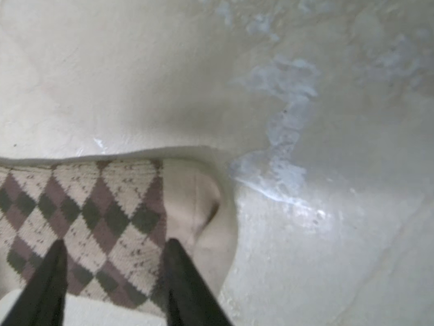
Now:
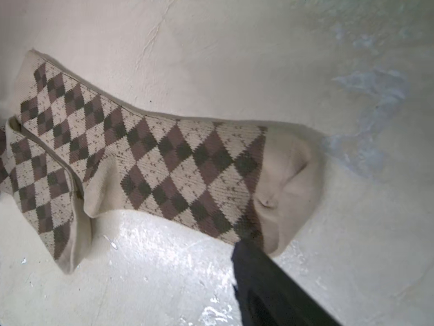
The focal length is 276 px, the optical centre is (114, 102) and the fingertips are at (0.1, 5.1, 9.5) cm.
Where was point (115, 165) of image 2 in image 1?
out of view
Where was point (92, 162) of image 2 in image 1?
out of view
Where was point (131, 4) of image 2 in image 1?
out of view
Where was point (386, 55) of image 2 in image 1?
[288, 40]
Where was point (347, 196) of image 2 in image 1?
[269, 225]
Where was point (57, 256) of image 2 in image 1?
out of view
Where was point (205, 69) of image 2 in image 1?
[73, 90]
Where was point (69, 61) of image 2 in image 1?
out of view
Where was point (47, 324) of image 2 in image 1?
out of view
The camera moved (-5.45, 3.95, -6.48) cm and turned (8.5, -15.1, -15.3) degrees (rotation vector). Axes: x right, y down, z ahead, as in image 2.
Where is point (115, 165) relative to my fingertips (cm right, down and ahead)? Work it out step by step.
In image 1: out of view, so can't triangulate
Depth by eye ≈ 25.1 cm
Right of the camera ≈ 0.0 cm
Down from the camera ≈ 5.3 cm
Offset = (right, down, depth) - fingertips = (0.0, 5.3, 25.1) - (0.1, 5.1, 9.5) = (-0.1, 0.2, 15.6) cm
Would the fingertips close on that exact spot? no
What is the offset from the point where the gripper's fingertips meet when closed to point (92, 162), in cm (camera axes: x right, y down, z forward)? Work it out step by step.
In image 1: out of view, so can't triangulate
Depth by eye ≈ 26.7 cm
Right of the camera ≈ -2.2 cm
Down from the camera ≈ 5.4 cm
Offset = (right, down, depth) - fingertips = (-2.2, 5.4, 26.7) - (0.1, 5.1, 9.5) = (-2.3, 0.3, 17.2) cm
Would the fingertips close on that exact spot? no
